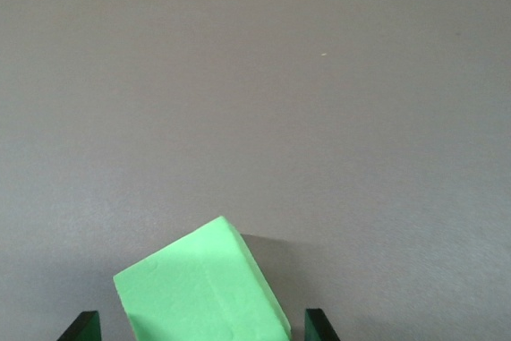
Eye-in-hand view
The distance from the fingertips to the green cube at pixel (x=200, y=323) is 1.7 cm.
